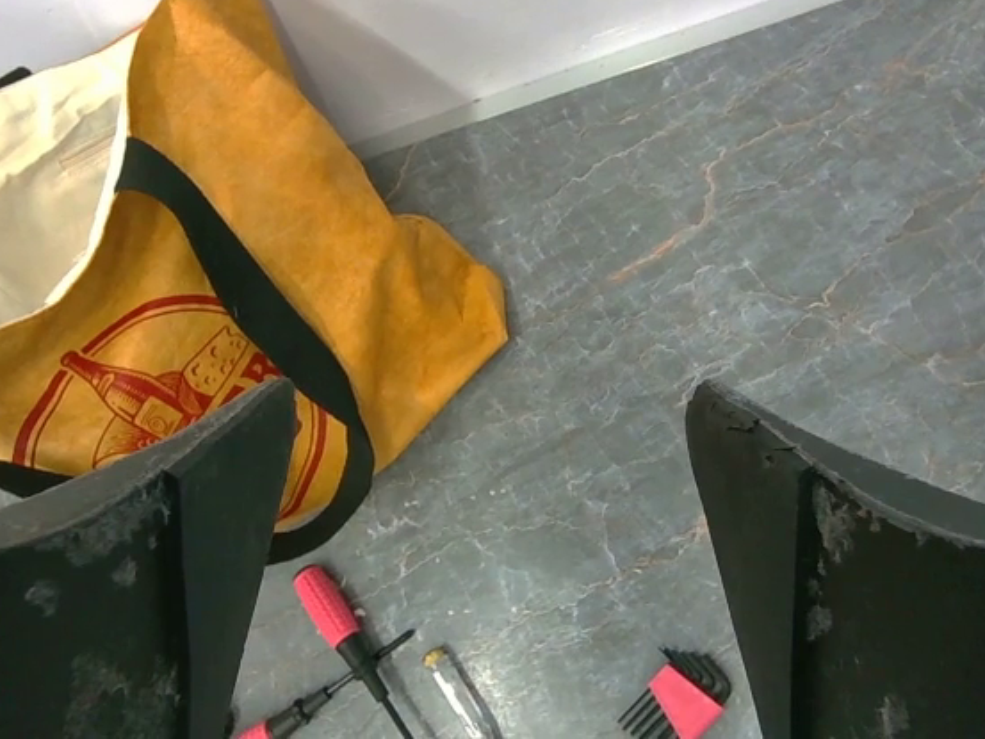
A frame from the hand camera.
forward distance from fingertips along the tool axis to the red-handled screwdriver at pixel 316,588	6.7 cm
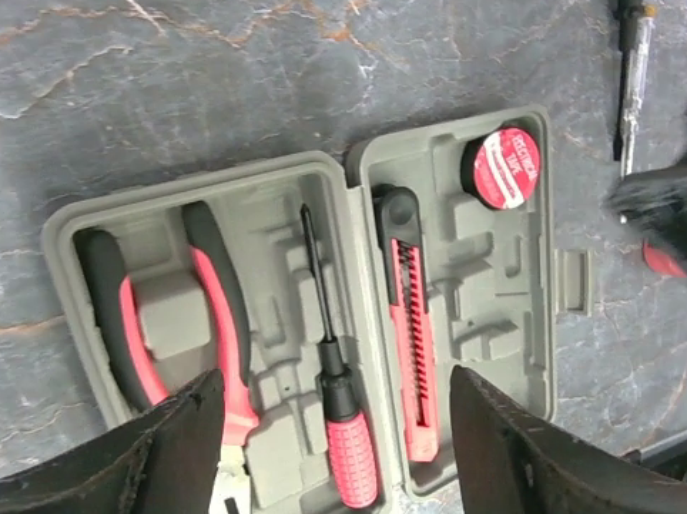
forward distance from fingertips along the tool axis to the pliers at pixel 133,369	4.2 cm
